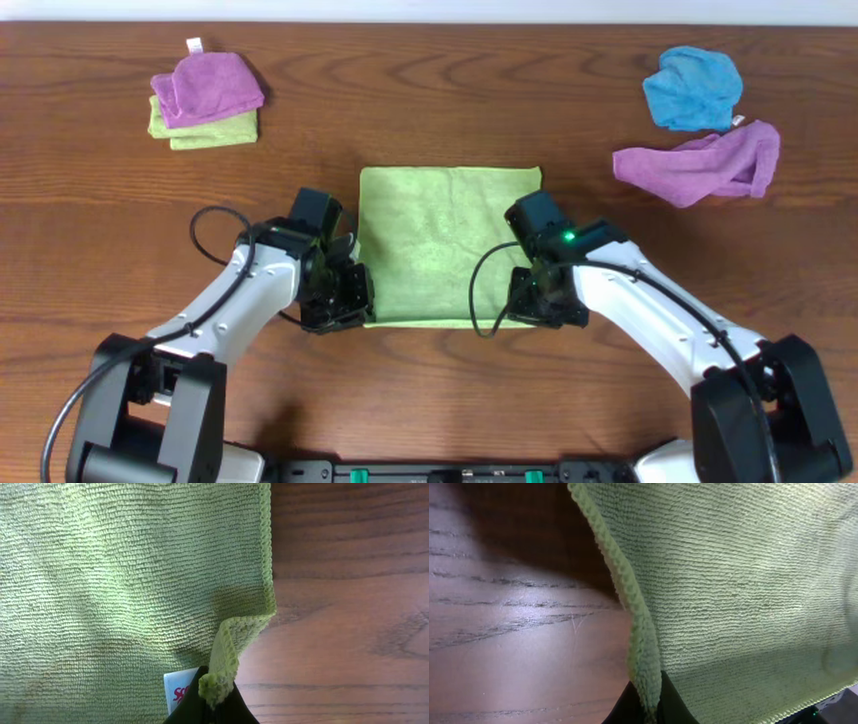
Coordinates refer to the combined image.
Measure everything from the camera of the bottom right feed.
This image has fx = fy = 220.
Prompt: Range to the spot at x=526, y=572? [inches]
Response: That's 3.3 in.

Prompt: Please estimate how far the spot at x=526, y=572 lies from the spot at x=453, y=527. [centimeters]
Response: Approximately 2.5 cm.

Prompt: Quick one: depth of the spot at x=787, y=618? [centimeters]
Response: 17.7 cm.

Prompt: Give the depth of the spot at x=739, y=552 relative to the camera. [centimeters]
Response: Looks like 12.5 cm.

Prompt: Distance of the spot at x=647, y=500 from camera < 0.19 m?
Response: yep

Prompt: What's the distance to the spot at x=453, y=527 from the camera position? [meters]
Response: About 0.067 m.

